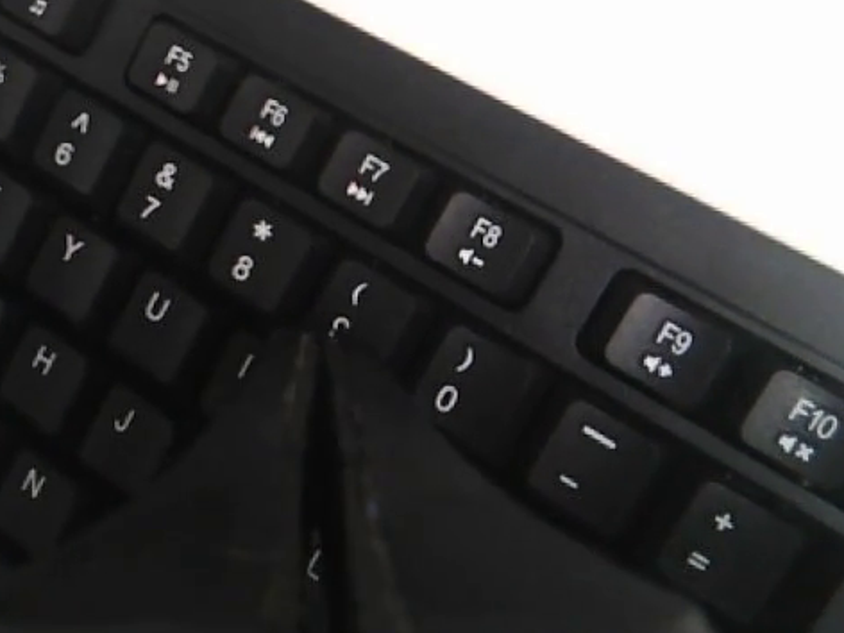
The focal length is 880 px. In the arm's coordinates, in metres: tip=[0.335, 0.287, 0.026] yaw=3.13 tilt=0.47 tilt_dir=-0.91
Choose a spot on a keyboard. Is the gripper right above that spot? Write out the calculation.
Keyboard: pixel (56, 158)
Going straight down, the gripper lands at: (349, 413)
Offset right in the picture ≈ -0.054 m
Offset up in the picture ≈ 0.039 m
Picture right, in the arm's axes = (cos(yaw), sin(yaw)) = (cos(3.13), sin(3.13)) = (-1.000, 0.012)
Picture up, in the arm's axes = (-sin(yaw), cos(yaw)) = (-0.012, -1.000)
Move = offset right × picture right + offset up × picture up = -0.054 × (-1.000, 0.012) + 0.039 × (-0.012, -1.000) = (0.054, -0.040) m
New position = tip + move = (0.335, 0.287) + (0.054, -0.040) = (0.389, 0.247) m
Distance to move = √(0.054² + (-0.040)²) = 0.067 m
Lined up (within 0.02 m)? 0.067 ≥ 0.02, so no
